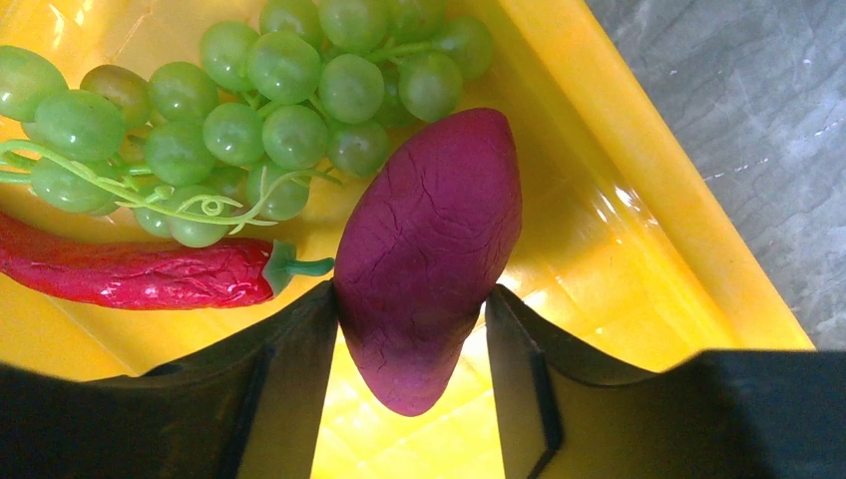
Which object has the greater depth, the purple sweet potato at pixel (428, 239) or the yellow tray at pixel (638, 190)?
The purple sweet potato
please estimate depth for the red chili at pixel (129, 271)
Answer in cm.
Around 15.3 centimeters
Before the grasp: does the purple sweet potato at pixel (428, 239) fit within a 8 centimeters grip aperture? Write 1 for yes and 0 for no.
1
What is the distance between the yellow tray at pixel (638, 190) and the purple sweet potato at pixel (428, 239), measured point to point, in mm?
Around 52 millimeters
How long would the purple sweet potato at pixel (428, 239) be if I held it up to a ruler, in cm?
Around 9.3 centimeters
